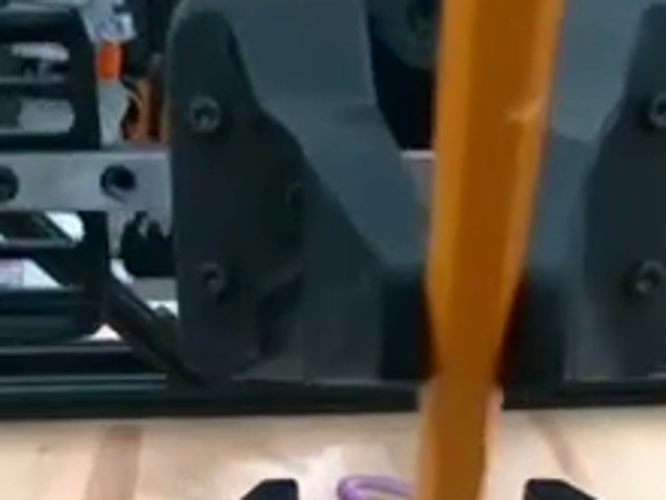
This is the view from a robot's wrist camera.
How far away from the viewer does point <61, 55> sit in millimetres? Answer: 180 mm
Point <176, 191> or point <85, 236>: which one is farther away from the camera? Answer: point <85, 236>
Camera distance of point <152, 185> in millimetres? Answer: 166 mm
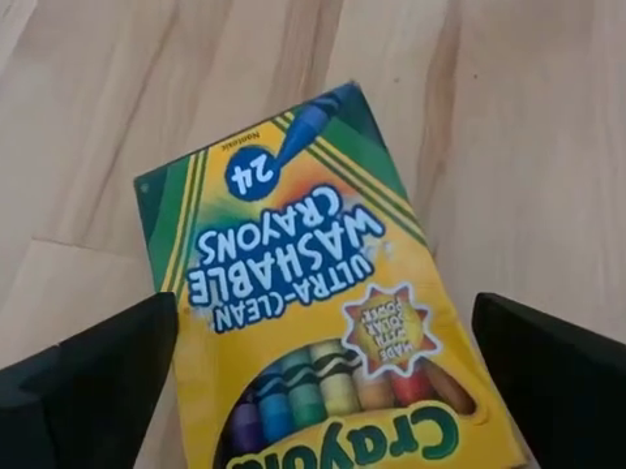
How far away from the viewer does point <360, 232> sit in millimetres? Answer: 111 mm
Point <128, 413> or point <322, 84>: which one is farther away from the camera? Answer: point <322, 84>
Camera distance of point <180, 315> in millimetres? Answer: 105 mm
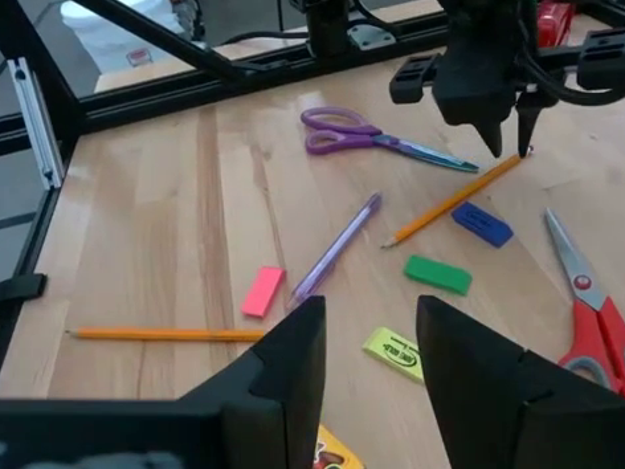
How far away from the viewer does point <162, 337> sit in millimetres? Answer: 326 mm
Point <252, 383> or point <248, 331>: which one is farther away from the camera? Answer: point <248, 331>
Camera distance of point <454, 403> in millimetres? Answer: 80 mm
